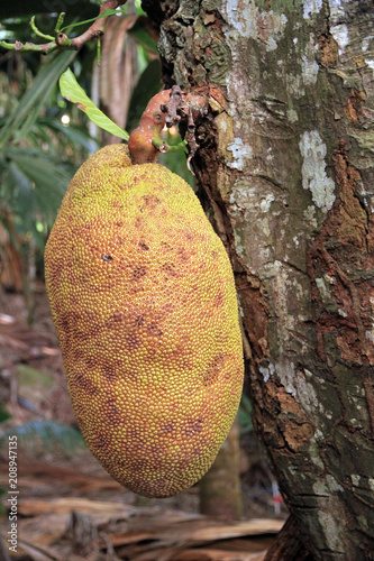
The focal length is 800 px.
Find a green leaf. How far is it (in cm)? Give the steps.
Location: (88, 104)
Endpoints: (61, 77), (127, 139)
Size in the image = √((127 − 61)² + (139 − 77)²) = 91 px
Physical size ≈ 12.0 cm
Distance from the camera = focal length × physical size / size in the image = 800 × 12.0 / 91 = 105.5 cm
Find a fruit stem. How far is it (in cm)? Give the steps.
Location: (164, 117)
Endpoints: (131, 157), (199, 94)
Size in the image = √((199 − 131)² + (157 − 94)²) = 93 px
Physical size ≈ 11.8 cm
Distance from the camera = focal length × physical size / size in the image = 800 × 11.8 / 93 = 101.5 cm
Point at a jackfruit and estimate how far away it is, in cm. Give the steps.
Location: (143, 323)
Endpoints: (116, 145), (170, 495)
Size in the image = √((170 − 116)² + (495 − 145)²) = 354 px
Physical size ≈ 42.5 cm
Distance from the camera = focal length × physical size / size in the image = 800 × 42.5 / 354 = 96.0 cm
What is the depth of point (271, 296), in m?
1.03
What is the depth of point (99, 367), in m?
0.96
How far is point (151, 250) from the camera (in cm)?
93.9
